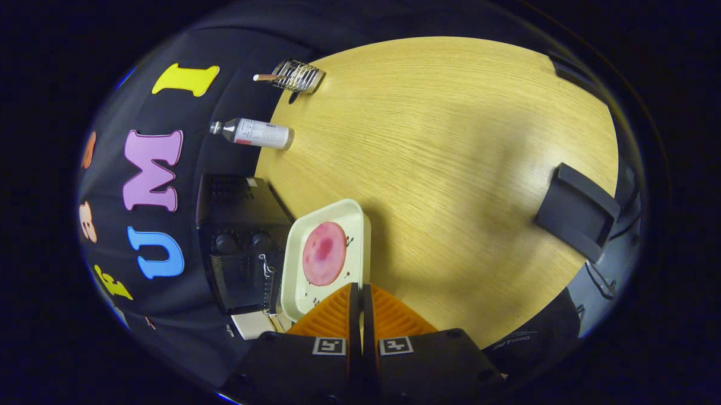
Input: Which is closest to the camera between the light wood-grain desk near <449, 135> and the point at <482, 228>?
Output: It looks like the point at <482, 228> is nearer.
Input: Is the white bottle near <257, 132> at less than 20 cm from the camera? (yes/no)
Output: no
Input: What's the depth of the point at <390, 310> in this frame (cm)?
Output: About 9.9 cm from the camera.
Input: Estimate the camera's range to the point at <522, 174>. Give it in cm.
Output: Looks like 12.6 cm.
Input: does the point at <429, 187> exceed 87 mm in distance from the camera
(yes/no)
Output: yes
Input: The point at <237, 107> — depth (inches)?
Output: That's 21.4 in.
